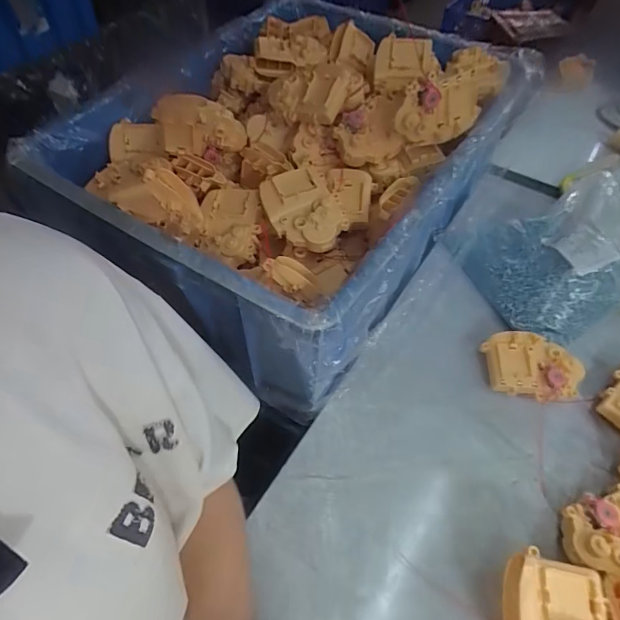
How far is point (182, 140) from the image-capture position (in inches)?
18.77

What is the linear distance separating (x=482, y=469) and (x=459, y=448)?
2.8cm

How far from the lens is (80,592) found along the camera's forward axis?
0.633 ft

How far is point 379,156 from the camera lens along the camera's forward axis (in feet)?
1.608

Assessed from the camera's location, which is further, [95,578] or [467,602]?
[467,602]

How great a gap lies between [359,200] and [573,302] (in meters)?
0.285

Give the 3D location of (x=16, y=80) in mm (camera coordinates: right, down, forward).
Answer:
(-765, -600, 1074)

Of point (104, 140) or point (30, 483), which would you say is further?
point (104, 140)

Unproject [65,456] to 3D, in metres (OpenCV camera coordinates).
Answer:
(-0.108, 0.064, 0.182)

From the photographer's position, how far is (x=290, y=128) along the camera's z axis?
1.704ft

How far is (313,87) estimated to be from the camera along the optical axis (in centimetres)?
50.9

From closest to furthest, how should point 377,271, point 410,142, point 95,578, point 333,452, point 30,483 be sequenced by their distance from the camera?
point 30,483
point 95,578
point 377,271
point 333,452
point 410,142

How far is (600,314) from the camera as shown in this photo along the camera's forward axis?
50.1 centimetres

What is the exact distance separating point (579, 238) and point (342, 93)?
33.1cm

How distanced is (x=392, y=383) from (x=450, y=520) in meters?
0.144

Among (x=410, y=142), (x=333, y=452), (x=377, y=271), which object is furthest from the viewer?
(x=410, y=142)

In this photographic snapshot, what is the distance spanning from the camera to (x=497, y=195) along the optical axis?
0.679 meters

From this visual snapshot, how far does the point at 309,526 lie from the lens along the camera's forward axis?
39.2 cm

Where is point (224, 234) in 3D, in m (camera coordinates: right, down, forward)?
(-0.089, -0.079, 0.435)

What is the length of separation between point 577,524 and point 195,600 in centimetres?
33.0

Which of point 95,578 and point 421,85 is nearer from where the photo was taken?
point 95,578

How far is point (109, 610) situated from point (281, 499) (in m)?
0.212

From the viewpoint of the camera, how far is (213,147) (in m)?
0.485
